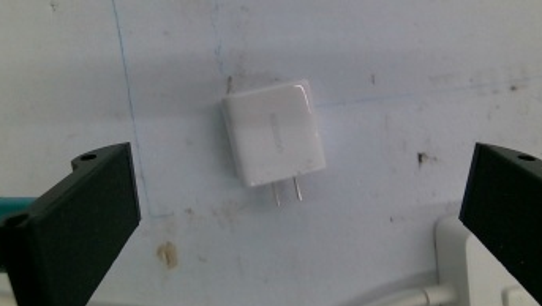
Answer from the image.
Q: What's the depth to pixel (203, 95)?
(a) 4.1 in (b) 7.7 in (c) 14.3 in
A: b
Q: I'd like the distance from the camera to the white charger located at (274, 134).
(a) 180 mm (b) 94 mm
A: a
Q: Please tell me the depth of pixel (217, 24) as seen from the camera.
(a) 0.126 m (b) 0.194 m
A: b
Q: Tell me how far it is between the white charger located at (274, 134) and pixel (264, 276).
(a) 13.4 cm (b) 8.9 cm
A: b
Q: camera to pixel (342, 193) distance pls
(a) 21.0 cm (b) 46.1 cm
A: a
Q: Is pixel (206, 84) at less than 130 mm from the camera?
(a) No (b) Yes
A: a
